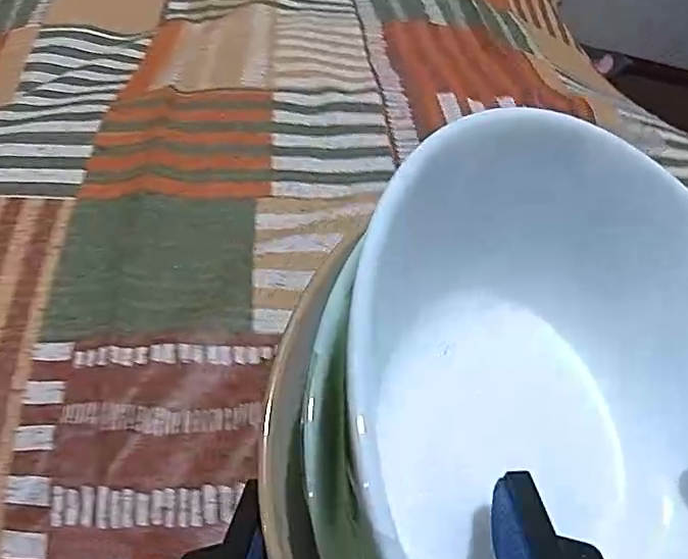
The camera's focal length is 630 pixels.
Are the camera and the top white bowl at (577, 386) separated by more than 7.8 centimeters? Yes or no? Yes
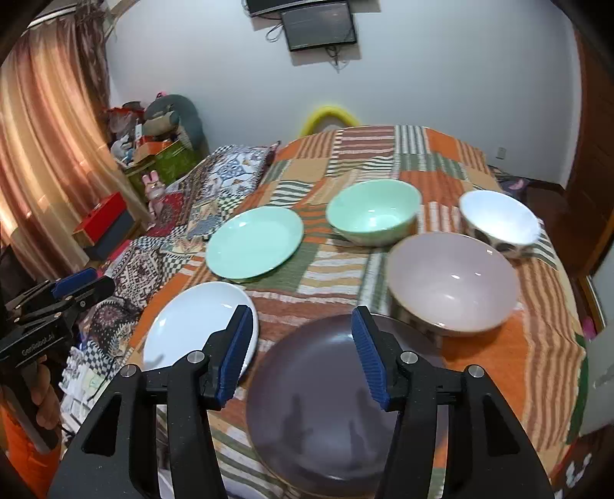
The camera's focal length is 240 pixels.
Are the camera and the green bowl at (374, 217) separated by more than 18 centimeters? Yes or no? Yes
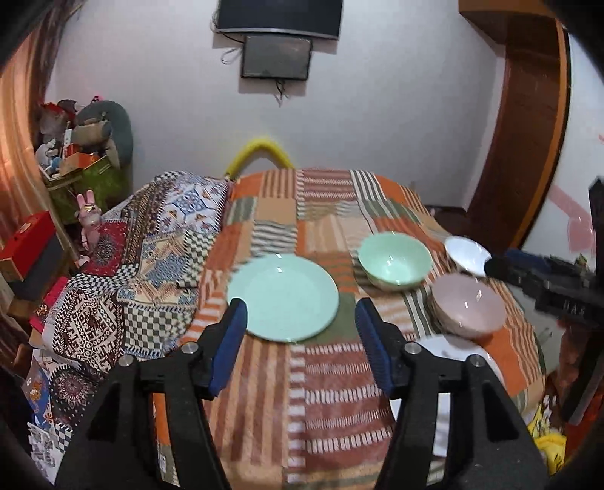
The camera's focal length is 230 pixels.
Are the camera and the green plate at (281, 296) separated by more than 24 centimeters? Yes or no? Yes
